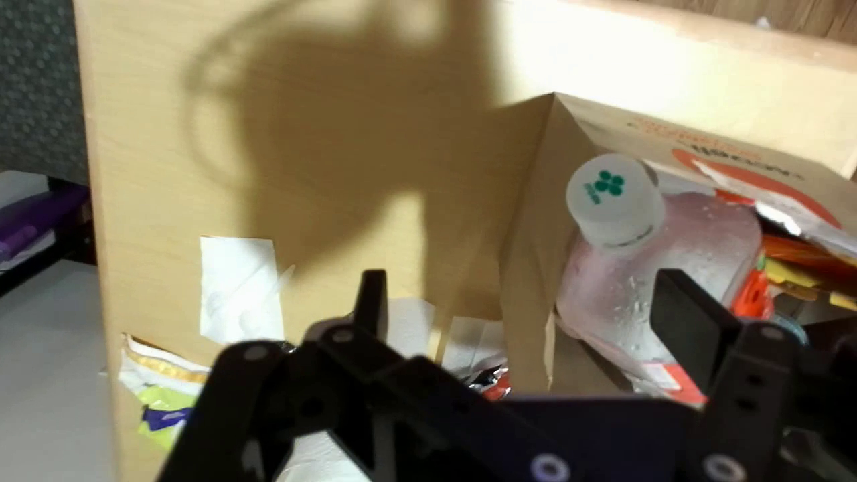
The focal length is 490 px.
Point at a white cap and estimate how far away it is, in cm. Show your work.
Pixel: (614, 199)
Edge pixels: (588, 161), (640, 244)
Size in the image = √((640 − 588)² + (244 − 161)²) = 98 px
True size ≈ 3.7 cm
Distance from the camera = focal length × true size ÷ size in the image = 490 × 3.7 ÷ 98 = 18.5 cm
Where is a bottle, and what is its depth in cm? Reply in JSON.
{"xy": [650, 231], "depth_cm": 18.5}
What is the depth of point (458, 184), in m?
0.582
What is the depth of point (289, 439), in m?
0.114
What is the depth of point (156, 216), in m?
0.653
